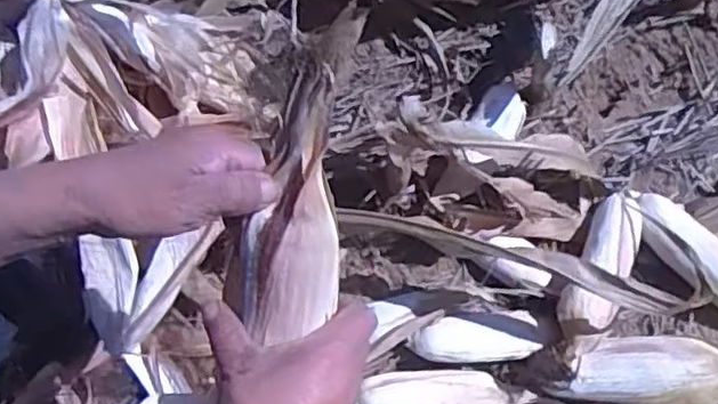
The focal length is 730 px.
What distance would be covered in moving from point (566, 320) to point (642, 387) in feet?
0.343

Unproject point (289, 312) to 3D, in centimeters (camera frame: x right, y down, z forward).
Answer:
(-3.8, 6.1, 40.0)

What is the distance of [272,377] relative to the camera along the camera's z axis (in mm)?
385

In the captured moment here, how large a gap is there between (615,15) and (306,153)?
1.831 ft

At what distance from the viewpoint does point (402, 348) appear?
812 millimetres

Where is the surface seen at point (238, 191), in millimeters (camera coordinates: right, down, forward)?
(-64, -6, 386)

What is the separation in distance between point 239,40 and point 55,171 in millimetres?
467

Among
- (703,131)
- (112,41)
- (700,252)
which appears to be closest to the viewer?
(112,41)

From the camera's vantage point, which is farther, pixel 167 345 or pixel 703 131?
pixel 703 131

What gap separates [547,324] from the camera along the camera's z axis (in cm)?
82.1

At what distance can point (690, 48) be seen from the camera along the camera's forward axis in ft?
3.131

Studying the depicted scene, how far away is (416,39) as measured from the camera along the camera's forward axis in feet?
3.026

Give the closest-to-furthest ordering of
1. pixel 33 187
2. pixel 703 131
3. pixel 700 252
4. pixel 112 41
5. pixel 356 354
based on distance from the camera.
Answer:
pixel 33 187
pixel 356 354
pixel 112 41
pixel 700 252
pixel 703 131

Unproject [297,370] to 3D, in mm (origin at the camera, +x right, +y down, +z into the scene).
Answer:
(-33, 90, 388)

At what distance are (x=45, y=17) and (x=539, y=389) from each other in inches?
25.25

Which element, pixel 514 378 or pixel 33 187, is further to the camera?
pixel 514 378

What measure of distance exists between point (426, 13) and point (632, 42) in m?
0.293

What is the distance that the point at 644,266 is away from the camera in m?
0.882

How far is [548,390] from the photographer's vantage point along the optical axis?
788 millimetres

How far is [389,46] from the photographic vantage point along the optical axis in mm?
928

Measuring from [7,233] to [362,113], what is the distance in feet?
1.862

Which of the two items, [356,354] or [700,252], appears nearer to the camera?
[356,354]

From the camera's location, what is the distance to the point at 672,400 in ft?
2.530
